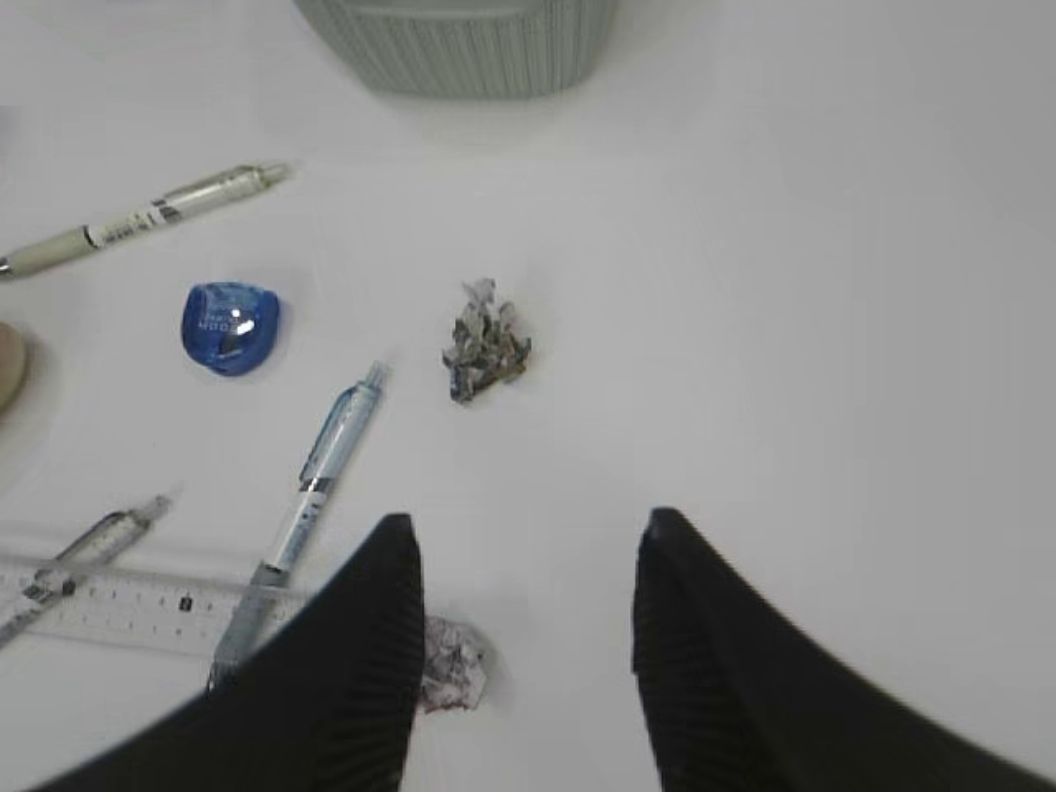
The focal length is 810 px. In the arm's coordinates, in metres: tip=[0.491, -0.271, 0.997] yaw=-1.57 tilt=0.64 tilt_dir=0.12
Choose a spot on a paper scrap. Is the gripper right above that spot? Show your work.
Paper scrap: at (447, 664)
Where the gripper would land: (558, 533)
Error right in the image ≈ -0.042 m
Error up in the image ≈ -0.047 m
Image right, in the arm's axes = (cos(yaw), sin(yaw)) = (cos(-1.57), sin(-1.57)) = (0.001, -1.000)
Image up, in the arm's axes = (-sin(yaw), cos(yaw)) = (1.000, 0.001)
Move = error right × image right + error up × image up = -0.042 × (0.001, -1.000) + (-0.047) × (1.000, 0.001) = (-0.047, 0.042) m
Target = tip + move = (0.491, -0.271) + (-0.047, 0.042) = (0.444, -0.229) m
Length of the move = √((-0.047)² + 0.042²) = 0.063 m
Lined up (within 0.02 m)? 0.063 ≥ 0.02, so no
